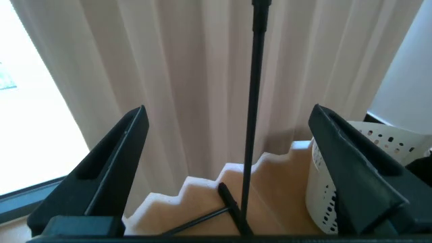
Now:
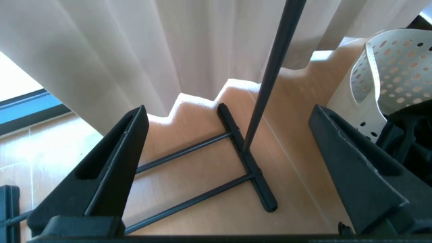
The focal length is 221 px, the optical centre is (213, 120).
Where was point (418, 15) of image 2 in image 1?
[367, 113]
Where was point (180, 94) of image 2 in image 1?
[187, 177]
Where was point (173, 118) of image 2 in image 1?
[181, 199]
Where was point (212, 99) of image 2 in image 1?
[214, 179]
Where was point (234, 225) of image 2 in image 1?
out of view
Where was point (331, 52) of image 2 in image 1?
[307, 141]
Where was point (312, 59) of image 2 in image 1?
[291, 147]
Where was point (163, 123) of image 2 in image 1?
[172, 202]
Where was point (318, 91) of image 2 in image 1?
[300, 171]
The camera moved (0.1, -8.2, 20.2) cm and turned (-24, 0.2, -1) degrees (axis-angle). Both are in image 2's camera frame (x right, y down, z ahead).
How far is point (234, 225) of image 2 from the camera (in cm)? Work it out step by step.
Match in image 1: out of view, so can't triangulate
Depth by eye ~ 63.0 cm
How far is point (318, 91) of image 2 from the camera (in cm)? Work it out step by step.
Match in image 1: (300, 171)
Lens distortion: small
With the camera's turn undone = (300, 171) rotated by (24, -0.2, 1) degrees = (298, 79)
Shift in x = 298 - 318 = -20 px
Pixels from centre = 298 - 213 = 85 px
Depth = (focal length * move right - pixels from centre * move ahead) / shift = (221 * 0.1 - 85 * 20.2) / (-20) = (22.1 - 1717) / (-20) = -1694.9 / (-20) = 84.7 cm
